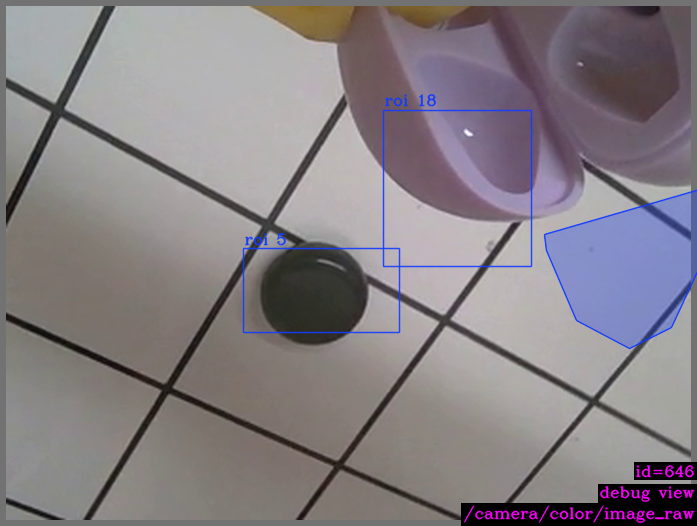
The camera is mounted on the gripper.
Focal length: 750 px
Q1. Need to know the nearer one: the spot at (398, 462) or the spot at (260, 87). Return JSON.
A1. {"answer": "spot at (260, 87)"}

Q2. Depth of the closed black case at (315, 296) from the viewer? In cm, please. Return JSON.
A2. {"answer_cm": 33.7}

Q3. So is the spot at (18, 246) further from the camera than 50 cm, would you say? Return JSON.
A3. {"answer": false}

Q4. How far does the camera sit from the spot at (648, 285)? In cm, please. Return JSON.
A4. {"answer_cm": 36.9}

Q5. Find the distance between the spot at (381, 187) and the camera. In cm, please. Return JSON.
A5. {"answer_cm": 33.8}

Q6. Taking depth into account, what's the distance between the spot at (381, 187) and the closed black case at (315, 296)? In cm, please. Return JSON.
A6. {"answer_cm": 5.8}

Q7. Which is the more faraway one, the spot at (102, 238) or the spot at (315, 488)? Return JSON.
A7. {"answer": "spot at (315, 488)"}

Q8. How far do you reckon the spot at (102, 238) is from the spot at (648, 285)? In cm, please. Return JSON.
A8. {"answer_cm": 26.4}

